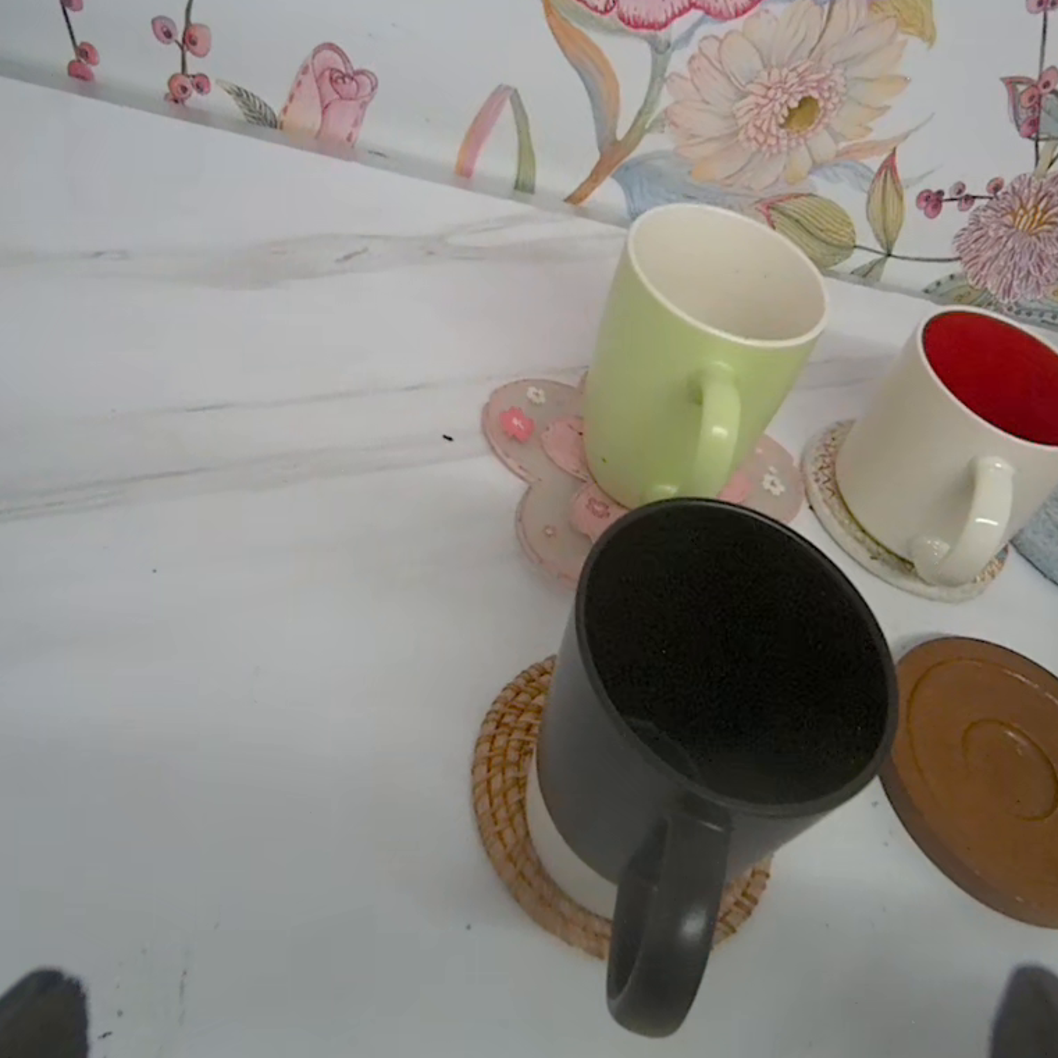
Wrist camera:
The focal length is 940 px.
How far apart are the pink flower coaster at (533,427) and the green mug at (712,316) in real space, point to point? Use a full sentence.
The 3D distance between the pink flower coaster at (533,427) and the green mug at (712,316) comes to 3.7 in.
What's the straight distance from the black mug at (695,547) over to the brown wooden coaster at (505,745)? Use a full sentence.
The 3D distance between the black mug at (695,547) and the brown wooden coaster at (505,745) comes to 4.0 in.
